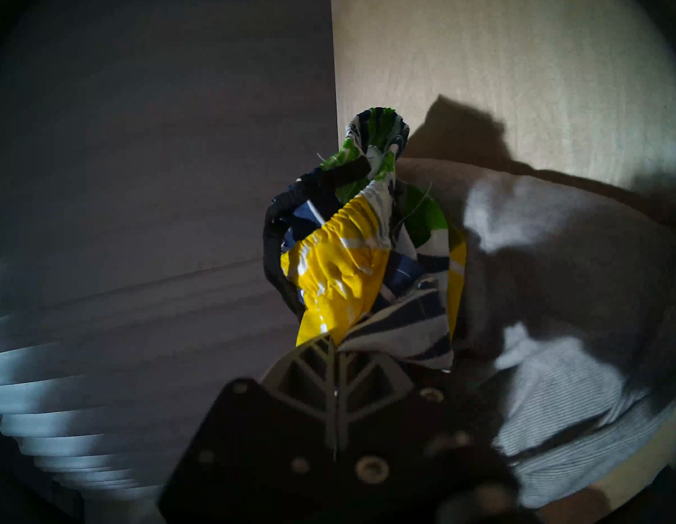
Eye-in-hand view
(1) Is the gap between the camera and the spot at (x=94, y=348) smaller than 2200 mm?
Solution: Yes
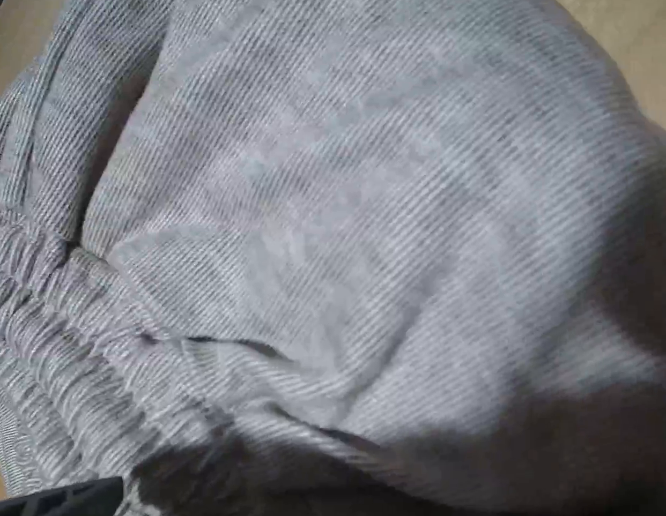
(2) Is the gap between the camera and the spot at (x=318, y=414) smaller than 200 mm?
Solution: Yes
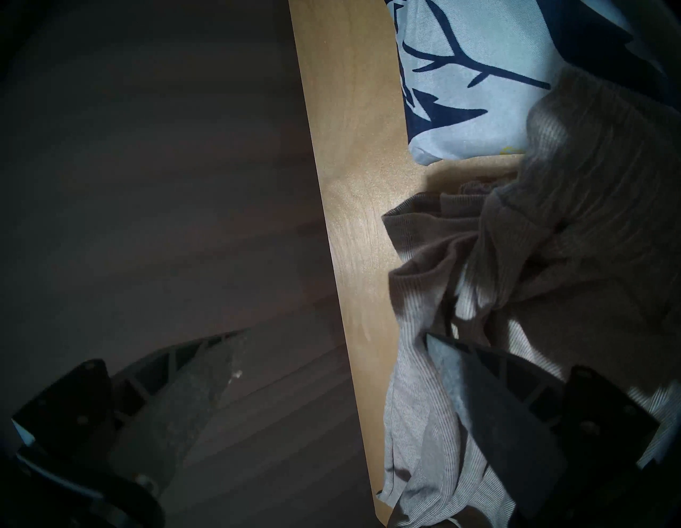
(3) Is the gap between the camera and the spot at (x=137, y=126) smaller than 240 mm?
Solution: No
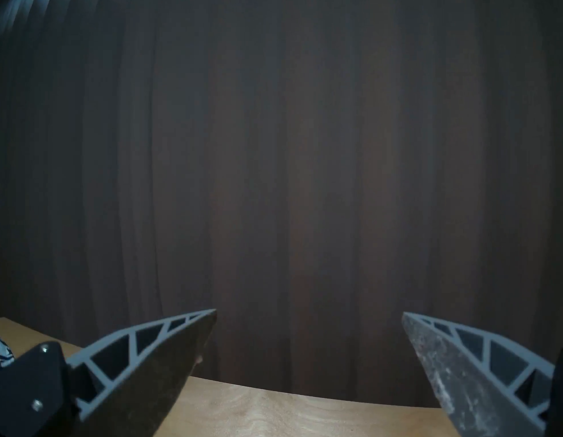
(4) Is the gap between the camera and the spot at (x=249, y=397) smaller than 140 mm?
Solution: No
